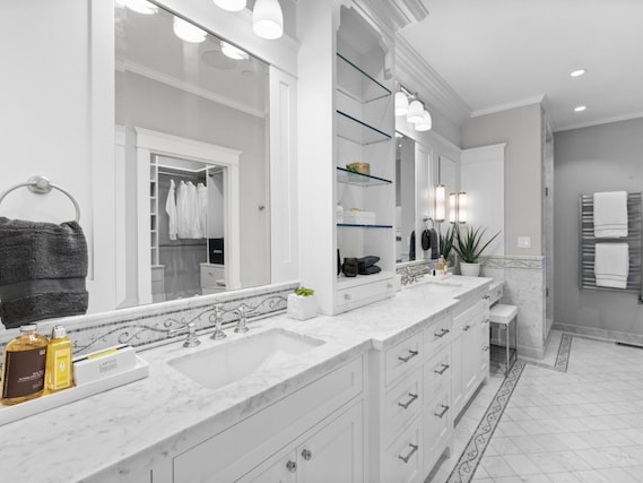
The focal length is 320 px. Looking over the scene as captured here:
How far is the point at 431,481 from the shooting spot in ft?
5.42

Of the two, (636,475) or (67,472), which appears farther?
(636,475)

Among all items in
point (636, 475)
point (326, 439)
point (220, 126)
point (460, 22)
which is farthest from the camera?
point (460, 22)

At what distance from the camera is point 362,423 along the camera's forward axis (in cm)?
119

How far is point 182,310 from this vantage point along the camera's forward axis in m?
1.24

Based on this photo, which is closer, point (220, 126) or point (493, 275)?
point (220, 126)

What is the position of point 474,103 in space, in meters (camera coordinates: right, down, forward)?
(1.64, -1.47, 3.35)

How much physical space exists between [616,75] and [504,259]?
1882 millimetres

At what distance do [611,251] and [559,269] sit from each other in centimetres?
61

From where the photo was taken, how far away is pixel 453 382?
188 centimetres

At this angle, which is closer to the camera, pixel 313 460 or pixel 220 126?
pixel 313 460

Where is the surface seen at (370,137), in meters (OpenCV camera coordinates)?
(0.32, -0.67, 2.04)

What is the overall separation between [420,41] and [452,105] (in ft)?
3.73

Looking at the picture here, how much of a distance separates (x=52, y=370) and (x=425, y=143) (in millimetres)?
2916

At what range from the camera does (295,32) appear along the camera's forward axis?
5.46ft

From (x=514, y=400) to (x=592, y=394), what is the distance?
0.69 meters

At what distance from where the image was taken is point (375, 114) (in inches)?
80.1

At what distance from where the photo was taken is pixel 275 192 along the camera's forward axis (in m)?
1.58

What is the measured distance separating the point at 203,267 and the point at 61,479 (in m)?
0.86

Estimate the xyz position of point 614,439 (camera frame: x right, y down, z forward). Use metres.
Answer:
(1.85, 1.25, 1.94)

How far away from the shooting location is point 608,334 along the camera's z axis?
3.71 meters

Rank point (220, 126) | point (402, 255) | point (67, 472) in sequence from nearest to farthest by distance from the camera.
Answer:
point (67, 472)
point (220, 126)
point (402, 255)

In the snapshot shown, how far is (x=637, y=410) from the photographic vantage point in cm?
225
